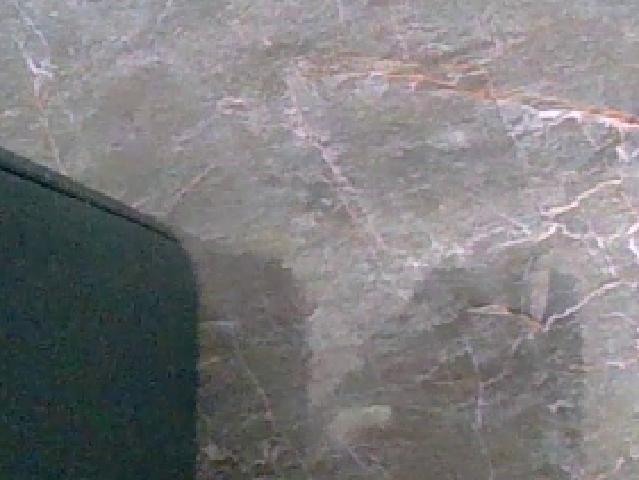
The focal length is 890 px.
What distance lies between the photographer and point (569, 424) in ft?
0.357

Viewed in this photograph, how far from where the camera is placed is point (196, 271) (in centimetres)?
11.9

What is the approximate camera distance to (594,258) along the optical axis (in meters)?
0.111

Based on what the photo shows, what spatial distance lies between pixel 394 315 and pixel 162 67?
46 millimetres

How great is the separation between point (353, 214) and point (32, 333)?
53 mm

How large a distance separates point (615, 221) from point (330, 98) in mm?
40

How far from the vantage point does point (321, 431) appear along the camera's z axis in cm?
11.4

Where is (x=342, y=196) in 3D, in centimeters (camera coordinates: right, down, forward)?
(0.3, -0.6, 11.8)

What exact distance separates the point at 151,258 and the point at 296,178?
0.024 m

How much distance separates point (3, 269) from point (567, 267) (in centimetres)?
7.0

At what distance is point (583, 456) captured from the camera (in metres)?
0.108

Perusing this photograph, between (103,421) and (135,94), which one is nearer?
(103,421)

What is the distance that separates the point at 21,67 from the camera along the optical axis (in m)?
0.127

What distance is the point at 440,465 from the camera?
0.111m

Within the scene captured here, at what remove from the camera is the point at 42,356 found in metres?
0.075

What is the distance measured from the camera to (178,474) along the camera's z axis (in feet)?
0.351

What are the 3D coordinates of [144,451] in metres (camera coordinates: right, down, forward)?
(-0.019, 0.023, 0.096)

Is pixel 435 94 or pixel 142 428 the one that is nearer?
pixel 142 428

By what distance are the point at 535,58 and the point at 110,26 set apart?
5.8 cm

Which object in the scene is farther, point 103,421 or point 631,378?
point 631,378

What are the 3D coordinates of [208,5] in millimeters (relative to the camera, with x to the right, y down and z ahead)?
(-15, -32, 124)
